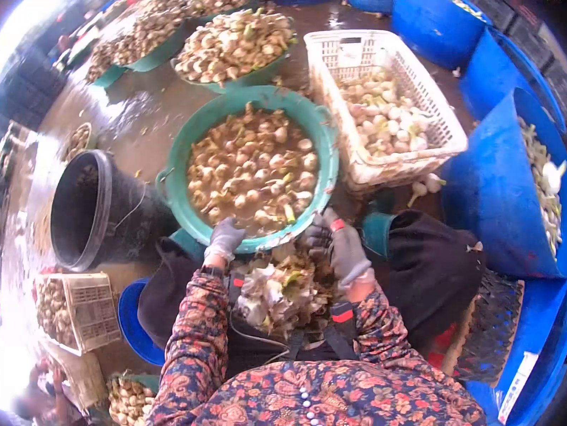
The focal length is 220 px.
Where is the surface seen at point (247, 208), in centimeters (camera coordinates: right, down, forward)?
(-10.3, -1.2, 63.3)

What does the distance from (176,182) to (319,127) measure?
0.474 metres

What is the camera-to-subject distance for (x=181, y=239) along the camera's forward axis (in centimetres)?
52.8

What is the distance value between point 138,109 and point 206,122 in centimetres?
61.8

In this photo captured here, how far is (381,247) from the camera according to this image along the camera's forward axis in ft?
1.555

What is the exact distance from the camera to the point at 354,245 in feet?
1.120

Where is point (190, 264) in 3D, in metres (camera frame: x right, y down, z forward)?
(-0.218, 0.121, 0.471)

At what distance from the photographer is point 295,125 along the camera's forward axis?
2.200 feet

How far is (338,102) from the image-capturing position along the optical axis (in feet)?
1.615

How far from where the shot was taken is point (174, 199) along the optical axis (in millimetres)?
606

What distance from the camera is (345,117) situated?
483 mm

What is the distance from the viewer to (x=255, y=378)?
0.224 meters

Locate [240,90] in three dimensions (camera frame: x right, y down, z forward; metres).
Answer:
(-0.149, -0.435, 0.678)

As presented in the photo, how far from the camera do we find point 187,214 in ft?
1.991
